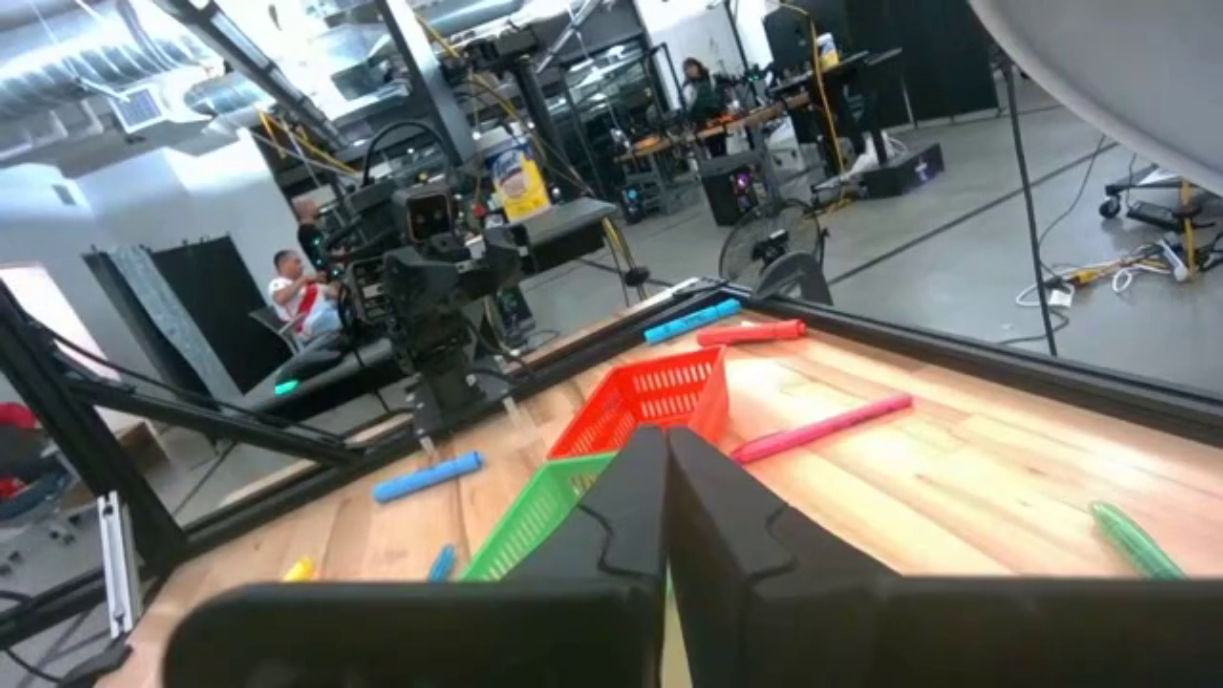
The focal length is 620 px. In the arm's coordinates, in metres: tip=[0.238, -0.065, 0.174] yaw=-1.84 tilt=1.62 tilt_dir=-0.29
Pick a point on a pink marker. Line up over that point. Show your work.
Pink marker: pixel (784, 440)
Where the gripper would land: below the image
Gap right in the image: about 0.060 m
Gap up in the image: about 0.315 m
Image right, in the arm's axes = (cos(yaw), sin(yaw)) = (cos(-1.84), sin(-1.84)) = (-0.266, -0.964)
Image up, in the arm's axes = (-sin(yaw), cos(yaw)) = (0.964, -0.266)
Move = gap right * image right + gap up * image up = 0.060 * (-0.266, -0.964) + 0.315 * (0.964, -0.266) = (0.288, -0.142) m
New position = tip + move = (0.238, -0.065) + (0.288, -0.142) = (0.526, -0.207) m
Distance to move = sqrt(0.288^2 + (-0.142)^2) = 0.321 m
Lined up before the move (within 0.02 m)? 0.321 >= 0.02, so no
